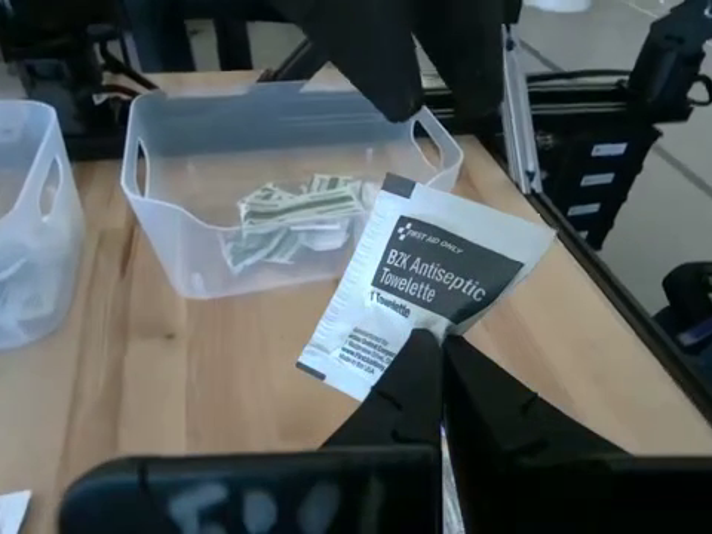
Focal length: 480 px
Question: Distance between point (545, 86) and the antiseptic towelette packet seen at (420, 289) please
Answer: approximately 52.5 centimeters

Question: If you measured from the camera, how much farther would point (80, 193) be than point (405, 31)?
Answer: approximately 27.7 centimeters

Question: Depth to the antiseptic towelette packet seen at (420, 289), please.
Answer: approximately 11.3 centimeters

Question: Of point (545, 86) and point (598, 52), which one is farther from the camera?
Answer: point (598, 52)

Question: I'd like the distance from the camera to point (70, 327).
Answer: approximately 29.1 centimeters

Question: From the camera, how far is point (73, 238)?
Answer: approximately 31.7 centimeters

